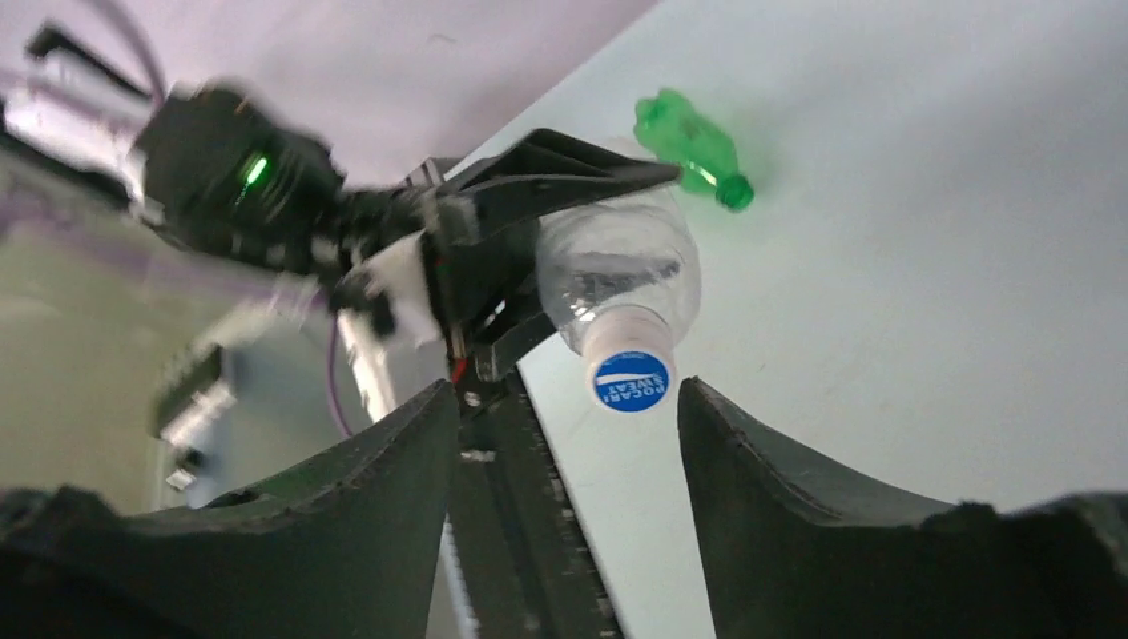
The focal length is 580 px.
Question: To make the green bottle @ x=687, y=140 as far from the camera as the white cap @ x=628, y=338, which way would the green bottle @ x=687, y=140 need to move, toward the camera or away from the camera?
Answer: Toward the camera

Question: Moving your eyes downward from the top of the picture, which do you hit first: the green bottle @ x=687, y=140 or the white cap @ x=628, y=338?
Answer: The green bottle

